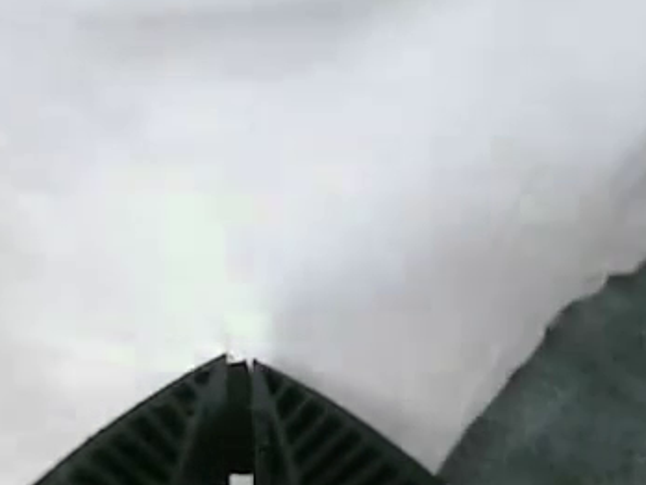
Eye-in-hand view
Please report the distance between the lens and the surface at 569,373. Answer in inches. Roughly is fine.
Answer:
6 in
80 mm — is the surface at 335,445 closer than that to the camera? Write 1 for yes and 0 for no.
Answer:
0
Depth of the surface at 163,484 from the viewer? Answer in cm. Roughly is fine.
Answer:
10 cm
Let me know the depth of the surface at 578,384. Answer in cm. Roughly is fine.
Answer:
15 cm
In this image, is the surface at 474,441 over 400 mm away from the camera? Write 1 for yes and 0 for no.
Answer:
0
